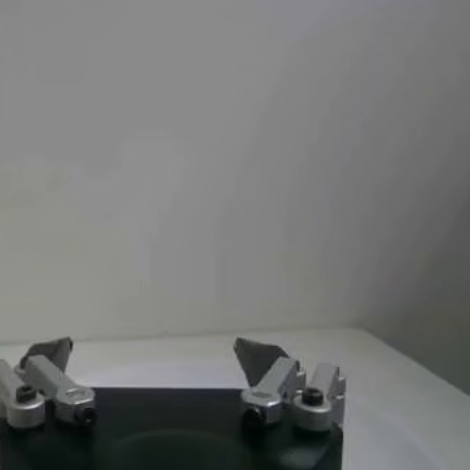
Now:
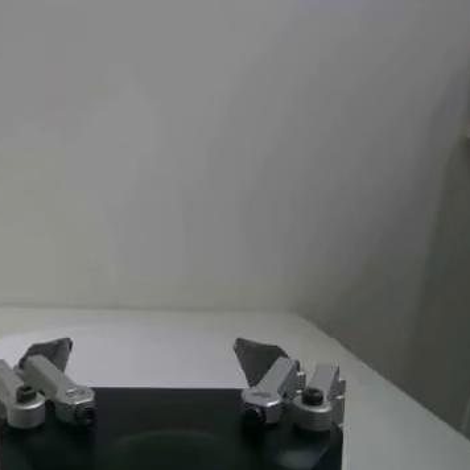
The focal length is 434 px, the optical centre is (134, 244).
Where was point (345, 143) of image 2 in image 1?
[393, 143]
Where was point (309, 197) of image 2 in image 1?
[359, 203]
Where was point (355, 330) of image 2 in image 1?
[423, 341]
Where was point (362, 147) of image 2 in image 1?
[413, 145]
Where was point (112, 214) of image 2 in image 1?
[153, 240]
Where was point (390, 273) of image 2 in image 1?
[456, 277]
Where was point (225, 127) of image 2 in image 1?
[263, 139]
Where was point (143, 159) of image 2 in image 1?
[179, 180]
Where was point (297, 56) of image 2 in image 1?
[334, 57]
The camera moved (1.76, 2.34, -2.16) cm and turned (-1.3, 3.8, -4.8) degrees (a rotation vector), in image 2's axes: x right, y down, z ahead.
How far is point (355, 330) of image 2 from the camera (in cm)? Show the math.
Match in image 1: (423, 341)
Lens distortion: small
Corrected for the turn = (423, 341) rotated by (1.3, -3.8, 4.8) degrees = (374, 349)
Shift in x = 374 - 355 = 19 px
Pixels from centre = 374 - 134 = 240 px
Depth = (focal length * move right - pixels from centre * move ahead) / shift = (434 * 1.76 - 240 * (-2.16)) / 19 = (763.84 - (-518.4)) / 19 = 1282.24 / 19 = 67.5 cm
